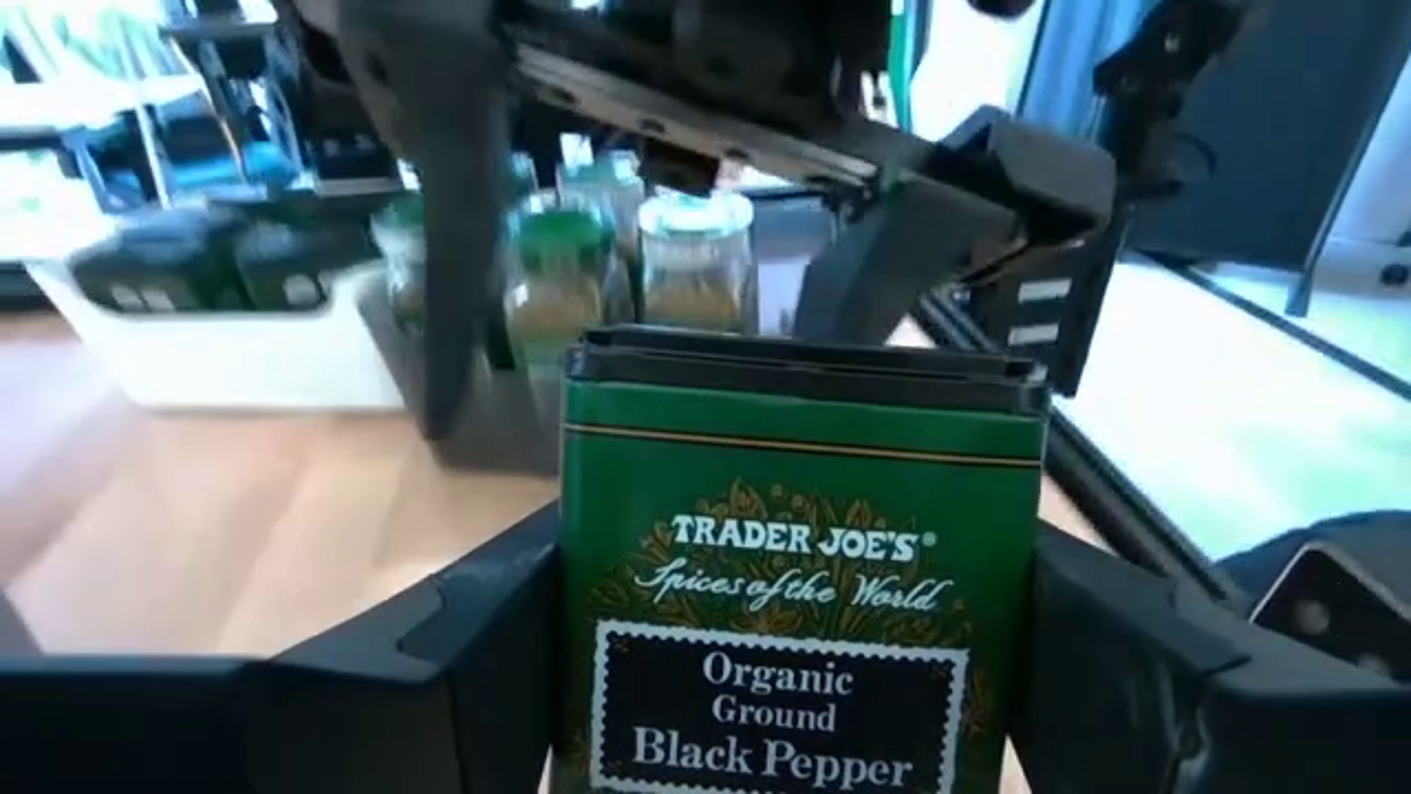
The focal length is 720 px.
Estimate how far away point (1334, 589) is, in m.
0.19
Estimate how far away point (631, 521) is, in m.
0.08
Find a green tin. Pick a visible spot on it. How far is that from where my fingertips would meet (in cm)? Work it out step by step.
Where the fingertips would meet: pixel (778, 529), depth ≈ 11.0 cm
Green tin: pixel (805, 618), depth ≈ 8.0 cm
Ahead = object depth - fingertip depth = 8.0 - 11.0 = -3.0 cm
Right of the fingertips ≈ 0.0 cm
Down from the fingertips ≈ 0.5 cm
Distance = sqrt(ahead^2 + right^2 + down^2) = sqrt((-3.0)^2 + 0.0^2 + 0.5^2) = 3.0 cm
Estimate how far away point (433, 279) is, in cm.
13.8
